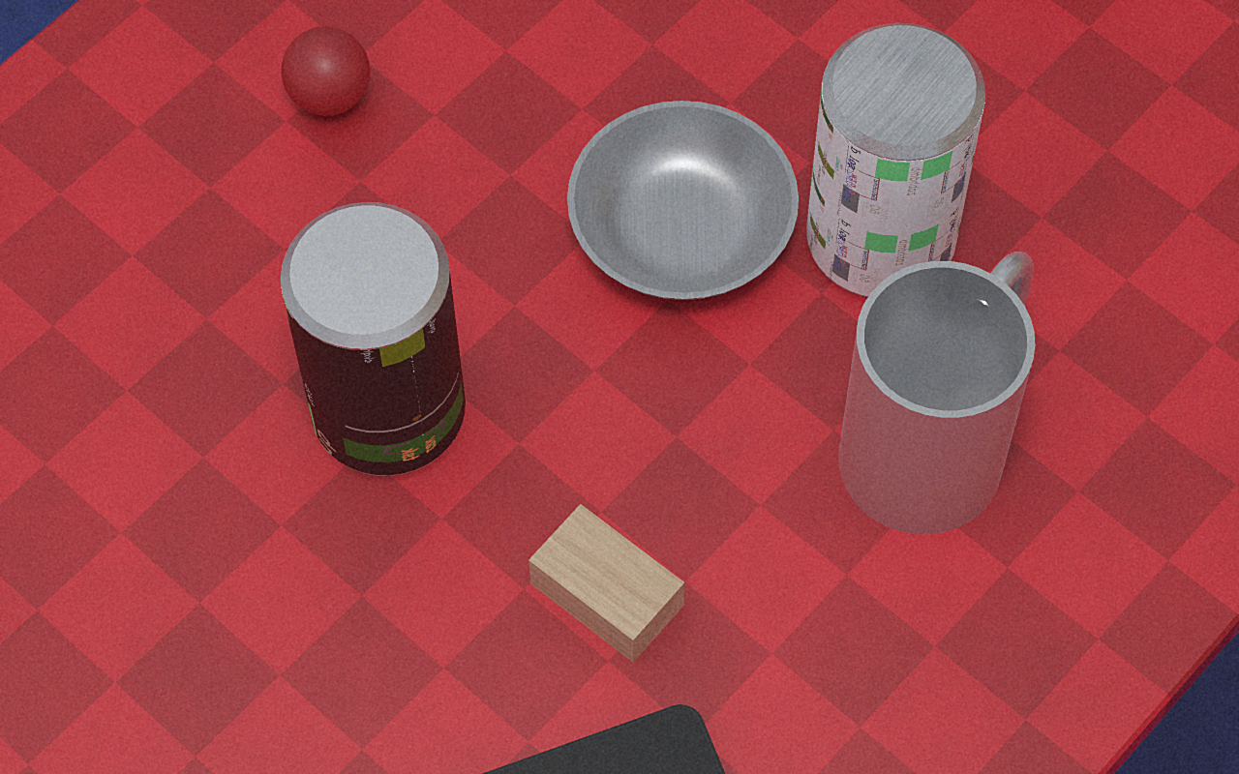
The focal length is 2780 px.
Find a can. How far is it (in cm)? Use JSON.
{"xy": [892, 153], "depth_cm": 110.7}
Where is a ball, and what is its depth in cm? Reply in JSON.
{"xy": [325, 71], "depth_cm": 122.6}
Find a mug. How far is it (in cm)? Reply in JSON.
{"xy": [939, 365], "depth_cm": 116.7}
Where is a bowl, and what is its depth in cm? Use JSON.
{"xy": [682, 199], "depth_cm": 123.3}
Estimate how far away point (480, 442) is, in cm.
118.3
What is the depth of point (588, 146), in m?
1.220
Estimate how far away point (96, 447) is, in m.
1.182
